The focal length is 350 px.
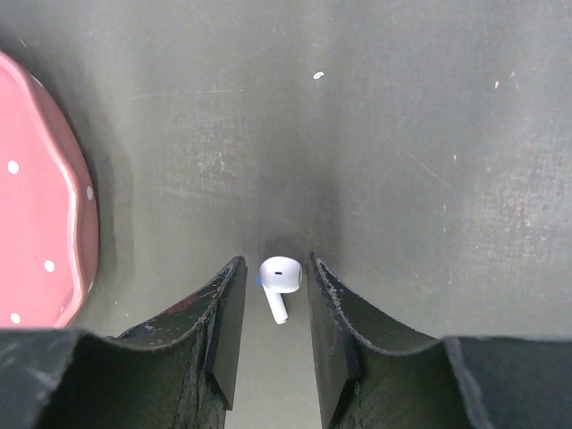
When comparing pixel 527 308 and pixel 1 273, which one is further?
pixel 1 273

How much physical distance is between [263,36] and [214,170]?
58mm

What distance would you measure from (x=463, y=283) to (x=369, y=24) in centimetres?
10.5

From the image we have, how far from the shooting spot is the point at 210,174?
155mm

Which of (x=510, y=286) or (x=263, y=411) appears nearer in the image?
(x=510, y=286)

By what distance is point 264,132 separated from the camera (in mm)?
145

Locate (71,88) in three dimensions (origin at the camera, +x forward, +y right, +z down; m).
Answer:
(0.164, -0.101, -0.061)

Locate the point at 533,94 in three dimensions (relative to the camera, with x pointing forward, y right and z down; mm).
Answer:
(119, 85, -42)

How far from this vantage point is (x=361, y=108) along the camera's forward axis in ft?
0.440

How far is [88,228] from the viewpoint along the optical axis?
162 millimetres

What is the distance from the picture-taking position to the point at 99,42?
0.156m

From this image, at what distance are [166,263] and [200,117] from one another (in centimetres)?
7.2

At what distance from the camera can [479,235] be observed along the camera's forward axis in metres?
0.133

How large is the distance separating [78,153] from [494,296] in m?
0.190

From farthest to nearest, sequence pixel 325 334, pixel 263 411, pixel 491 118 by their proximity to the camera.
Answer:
pixel 263 411 > pixel 491 118 > pixel 325 334

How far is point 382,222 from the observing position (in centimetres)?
14.1

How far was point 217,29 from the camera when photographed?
0.142 metres
